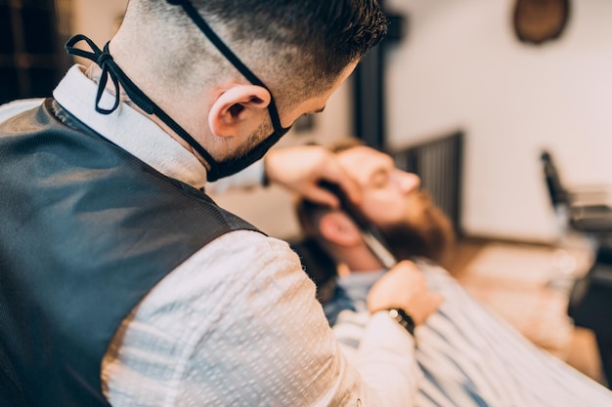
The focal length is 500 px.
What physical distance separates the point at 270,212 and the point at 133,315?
3.76 m

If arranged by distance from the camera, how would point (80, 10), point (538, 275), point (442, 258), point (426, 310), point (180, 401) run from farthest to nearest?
1. point (538, 275)
2. point (80, 10)
3. point (442, 258)
4. point (426, 310)
5. point (180, 401)

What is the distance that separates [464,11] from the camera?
4.72 meters

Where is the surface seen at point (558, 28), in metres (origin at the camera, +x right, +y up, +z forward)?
(2.20, 1.52, 4.32)

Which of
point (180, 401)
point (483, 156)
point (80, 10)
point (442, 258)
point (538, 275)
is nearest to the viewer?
point (180, 401)

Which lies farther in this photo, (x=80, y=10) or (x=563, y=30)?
(x=563, y=30)

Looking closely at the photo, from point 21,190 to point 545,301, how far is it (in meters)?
3.72

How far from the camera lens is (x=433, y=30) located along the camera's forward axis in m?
4.95

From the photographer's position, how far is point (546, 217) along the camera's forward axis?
4672 millimetres

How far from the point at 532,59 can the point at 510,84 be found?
0.91 feet

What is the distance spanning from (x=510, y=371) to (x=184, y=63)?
4.03 feet

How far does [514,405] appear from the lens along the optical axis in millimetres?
1256

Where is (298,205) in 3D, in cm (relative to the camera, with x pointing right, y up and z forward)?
(-3, -1, 191)

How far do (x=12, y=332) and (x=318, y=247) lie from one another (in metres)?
1.33

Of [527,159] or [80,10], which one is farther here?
[527,159]

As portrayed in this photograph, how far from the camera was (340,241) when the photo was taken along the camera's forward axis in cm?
177

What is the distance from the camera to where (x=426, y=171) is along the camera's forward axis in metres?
4.47

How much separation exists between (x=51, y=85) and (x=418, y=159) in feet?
8.78

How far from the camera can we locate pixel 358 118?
5.26m

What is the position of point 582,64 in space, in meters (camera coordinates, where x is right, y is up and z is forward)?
(2.39, 1.20, 4.30)

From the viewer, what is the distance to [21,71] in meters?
2.44

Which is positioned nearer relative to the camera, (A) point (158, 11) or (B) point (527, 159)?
(A) point (158, 11)

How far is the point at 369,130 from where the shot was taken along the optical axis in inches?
208
